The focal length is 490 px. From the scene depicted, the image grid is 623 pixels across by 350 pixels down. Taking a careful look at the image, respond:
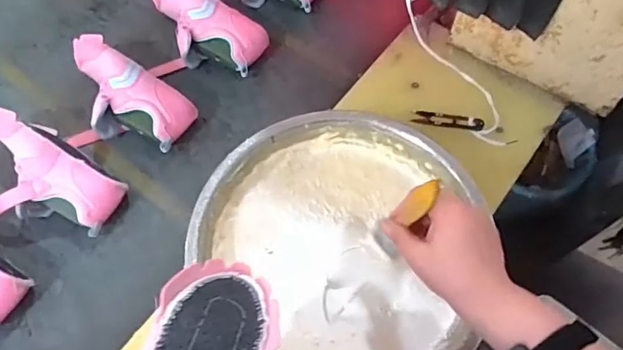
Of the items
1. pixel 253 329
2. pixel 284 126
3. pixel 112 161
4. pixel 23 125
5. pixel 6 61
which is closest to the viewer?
pixel 253 329

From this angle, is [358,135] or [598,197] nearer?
[358,135]

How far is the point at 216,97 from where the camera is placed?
812 mm

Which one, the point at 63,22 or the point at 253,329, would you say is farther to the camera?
the point at 63,22

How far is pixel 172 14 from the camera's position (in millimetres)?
849

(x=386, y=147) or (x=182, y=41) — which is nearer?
(x=386, y=147)

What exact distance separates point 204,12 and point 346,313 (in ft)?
1.777

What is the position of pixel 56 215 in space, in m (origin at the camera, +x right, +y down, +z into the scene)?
(-0.372, 0.059, 0.716)

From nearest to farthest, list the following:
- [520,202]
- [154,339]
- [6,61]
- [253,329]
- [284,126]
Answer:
1. [154,339]
2. [253,329]
3. [284,126]
4. [6,61]
5. [520,202]

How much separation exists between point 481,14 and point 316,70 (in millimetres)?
270

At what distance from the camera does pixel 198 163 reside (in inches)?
29.84

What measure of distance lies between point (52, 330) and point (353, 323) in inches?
16.03

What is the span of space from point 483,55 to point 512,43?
0.060 meters

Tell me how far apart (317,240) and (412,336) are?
0.503ft

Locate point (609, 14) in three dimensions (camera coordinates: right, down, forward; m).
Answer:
(0.361, -0.194, 0.590)

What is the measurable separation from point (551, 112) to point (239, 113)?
1.570ft

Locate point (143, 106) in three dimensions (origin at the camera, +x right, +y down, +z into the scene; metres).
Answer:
(-0.250, -0.103, 0.729)

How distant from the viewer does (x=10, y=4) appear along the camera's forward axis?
2.998 ft

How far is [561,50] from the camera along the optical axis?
67.1 centimetres

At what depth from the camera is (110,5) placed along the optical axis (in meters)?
0.919

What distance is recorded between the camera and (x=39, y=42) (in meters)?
0.875

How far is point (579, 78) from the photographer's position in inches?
27.14

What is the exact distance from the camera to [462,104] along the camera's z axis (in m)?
0.725
